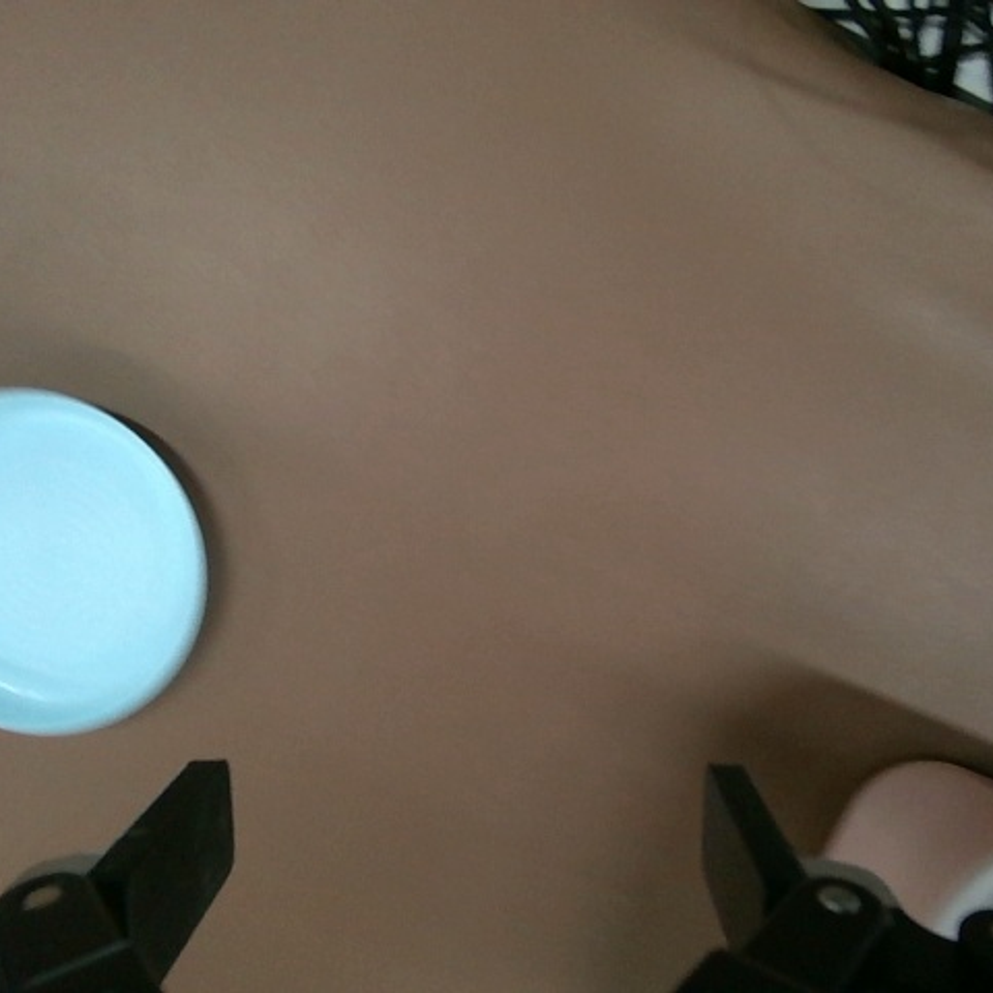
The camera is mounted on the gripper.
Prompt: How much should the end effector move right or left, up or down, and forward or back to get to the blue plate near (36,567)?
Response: That's 25.7 centimetres left, 0.3 centimetres up and 27.8 centimetres forward.

